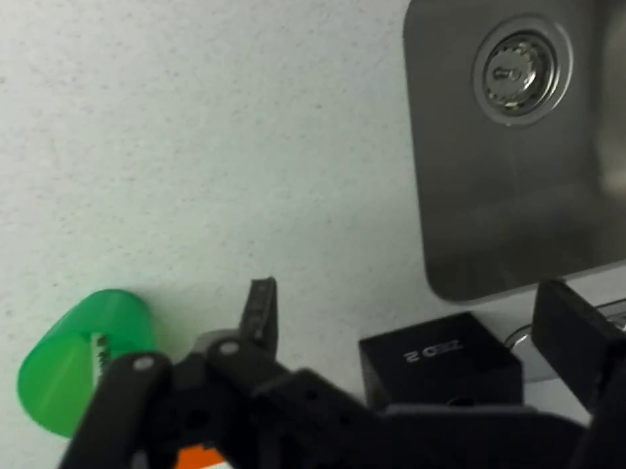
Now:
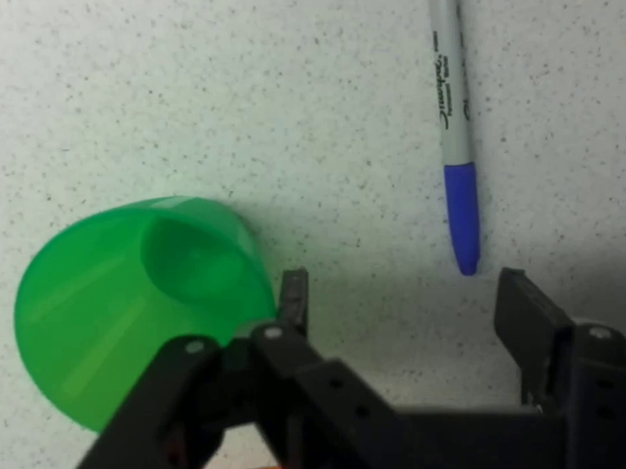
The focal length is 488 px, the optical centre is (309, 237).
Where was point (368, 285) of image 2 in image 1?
hidden
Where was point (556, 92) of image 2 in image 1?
[355, 192]
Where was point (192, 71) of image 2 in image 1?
[139, 203]
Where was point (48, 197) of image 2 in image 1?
[54, 284]
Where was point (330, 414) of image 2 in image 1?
on the gripper
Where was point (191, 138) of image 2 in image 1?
[142, 240]
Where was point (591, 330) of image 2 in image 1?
on the gripper
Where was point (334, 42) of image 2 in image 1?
[223, 179]
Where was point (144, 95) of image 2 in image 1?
[110, 219]
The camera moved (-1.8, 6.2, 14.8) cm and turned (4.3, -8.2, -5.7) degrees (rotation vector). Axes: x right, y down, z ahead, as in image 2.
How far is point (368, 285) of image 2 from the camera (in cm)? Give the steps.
Match in image 1: hidden, so can't triangulate
Estimated depth ≈ 23.0 cm
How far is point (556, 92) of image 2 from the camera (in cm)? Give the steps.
Match in image 1: (355, 192)
Lens distortion: small
Without the rotation = (355, 192) rotated by (-4.3, 8.2, 5.7) degrees = (429, 237)
Shift in y = 237 − 92 = 145 px
Pixels from centre = 237 − 237 = 0 px
Depth = (focal length × move down − pixels from centre × move ahead) ÷ shift = (488 × 6.2 − 0 × 14.8) ÷ 145 = (3025.6 − 0) ÷ 145 = 3025.6 ÷ 145 = 20.9 cm
